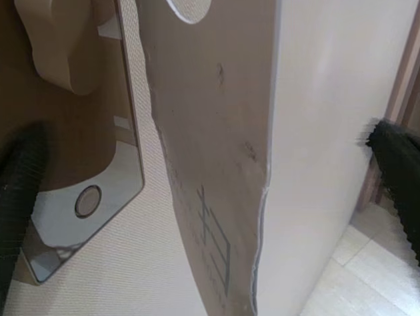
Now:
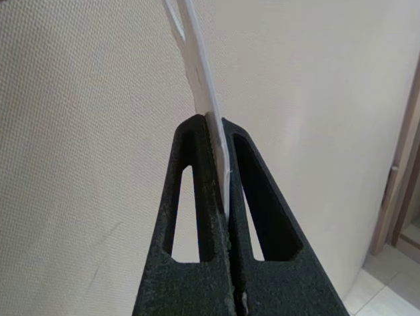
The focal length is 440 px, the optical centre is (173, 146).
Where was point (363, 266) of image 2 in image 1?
[350, 223]
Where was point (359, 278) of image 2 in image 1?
[347, 233]
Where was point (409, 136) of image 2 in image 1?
[399, 97]
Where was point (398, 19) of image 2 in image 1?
out of view
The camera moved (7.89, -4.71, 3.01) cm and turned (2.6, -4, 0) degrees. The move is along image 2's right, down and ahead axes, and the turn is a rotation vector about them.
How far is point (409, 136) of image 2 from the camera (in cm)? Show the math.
In image 1: (399, 97)
Lens distortion: small
Without the rotation = (399, 97) rotated by (-2.6, 4, 0) degrees = (438, 116)
Shift in x = 438 - 409 = 29 px
Pixels from centre = 438 - 173 = 265 px
Depth = (focal length * move right - pixels from centre * move ahead) / shift = (440 * 7.89 - 265 * 3.01) / 29 = (3471.6 - 797.65) / 29 = 2673.95 / 29 = 92.2 cm
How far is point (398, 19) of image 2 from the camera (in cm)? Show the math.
In image 1: out of view, so can't triangulate
Depth by eye ≈ 64.9 cm
